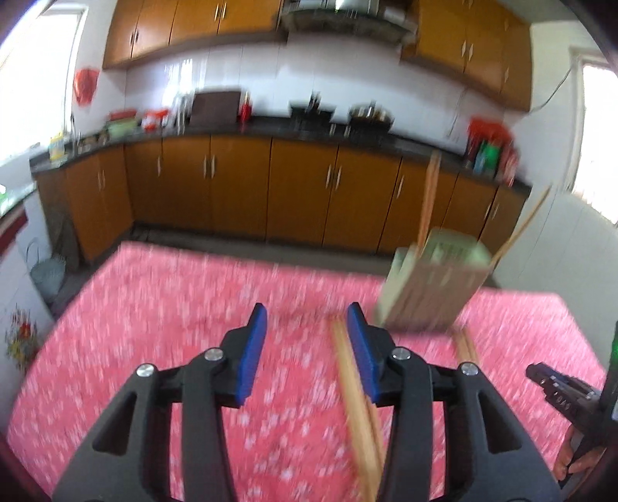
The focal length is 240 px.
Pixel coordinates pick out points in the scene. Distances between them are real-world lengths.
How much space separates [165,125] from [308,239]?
1.579 metres

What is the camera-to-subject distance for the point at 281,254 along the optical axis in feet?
5.102

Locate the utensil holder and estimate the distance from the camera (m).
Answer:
(433, 286), 0.258 m

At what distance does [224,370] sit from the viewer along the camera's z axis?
0.070 meters

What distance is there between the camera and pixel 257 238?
1.584 meters

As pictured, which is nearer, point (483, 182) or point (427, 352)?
point (427, 352)

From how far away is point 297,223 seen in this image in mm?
1508

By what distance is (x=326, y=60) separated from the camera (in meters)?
1.366

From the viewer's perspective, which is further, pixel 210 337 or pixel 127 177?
pixel 127 177

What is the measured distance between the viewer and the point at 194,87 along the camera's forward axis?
4.878ft

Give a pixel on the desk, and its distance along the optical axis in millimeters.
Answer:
(174, 309), 298 millimeters

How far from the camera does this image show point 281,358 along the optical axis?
0.267 metres

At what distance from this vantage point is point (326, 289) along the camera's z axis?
382 millimetres

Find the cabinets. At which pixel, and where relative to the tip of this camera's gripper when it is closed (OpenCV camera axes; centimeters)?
[232, 185], offset (-46.6, -44.5, 125.1)

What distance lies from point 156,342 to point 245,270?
0.193 metres

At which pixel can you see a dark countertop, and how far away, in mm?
[270,129], 1288 mm

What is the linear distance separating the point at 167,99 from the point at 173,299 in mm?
2159

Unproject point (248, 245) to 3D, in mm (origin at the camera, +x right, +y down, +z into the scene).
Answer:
(-408, -46, 1596)

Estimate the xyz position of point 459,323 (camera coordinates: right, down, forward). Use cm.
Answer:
(26.5, 12.5, 34.0)

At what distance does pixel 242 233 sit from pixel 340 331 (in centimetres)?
136.7

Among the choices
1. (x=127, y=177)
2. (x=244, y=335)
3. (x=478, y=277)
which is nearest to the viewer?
(x=244, y=335)
